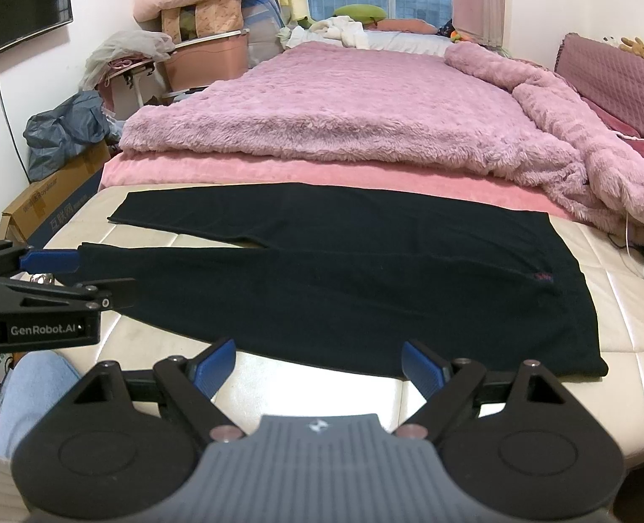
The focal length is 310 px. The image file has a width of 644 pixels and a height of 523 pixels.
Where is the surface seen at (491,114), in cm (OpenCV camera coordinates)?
(54.0, -47.3, 82.5)

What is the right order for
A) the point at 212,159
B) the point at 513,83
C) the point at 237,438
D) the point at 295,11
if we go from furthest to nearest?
the point at 295,11
the point at 513,83
the point at 212,159
the point at 237,438

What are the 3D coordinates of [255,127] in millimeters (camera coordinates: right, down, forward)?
(-147, -301, 650)

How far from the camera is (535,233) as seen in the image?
468mm

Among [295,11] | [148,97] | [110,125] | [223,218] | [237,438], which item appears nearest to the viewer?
[237,438]

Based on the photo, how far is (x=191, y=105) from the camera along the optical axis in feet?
2.56

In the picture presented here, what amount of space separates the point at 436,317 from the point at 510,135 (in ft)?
1.65

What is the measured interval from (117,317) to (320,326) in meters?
0.30

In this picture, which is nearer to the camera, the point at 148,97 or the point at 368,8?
the point at 148,97

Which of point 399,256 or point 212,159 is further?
point 212,159

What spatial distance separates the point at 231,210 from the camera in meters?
0.56

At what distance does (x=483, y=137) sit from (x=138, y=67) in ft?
5.97

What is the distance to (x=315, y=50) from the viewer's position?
173.6 cm

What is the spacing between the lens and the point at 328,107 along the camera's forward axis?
662 mm

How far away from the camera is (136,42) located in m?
1.13

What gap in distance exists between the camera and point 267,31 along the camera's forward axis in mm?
1856

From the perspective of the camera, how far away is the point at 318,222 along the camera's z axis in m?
0.51

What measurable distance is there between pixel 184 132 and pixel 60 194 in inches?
37.27

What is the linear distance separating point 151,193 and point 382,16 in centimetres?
248.8

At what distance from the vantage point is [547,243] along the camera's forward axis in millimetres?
447

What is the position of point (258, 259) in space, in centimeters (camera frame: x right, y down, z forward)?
(-9.2, -0.3, 45.2)

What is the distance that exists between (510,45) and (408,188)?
214.3 cm

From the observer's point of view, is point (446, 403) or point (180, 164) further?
point (180, 164)
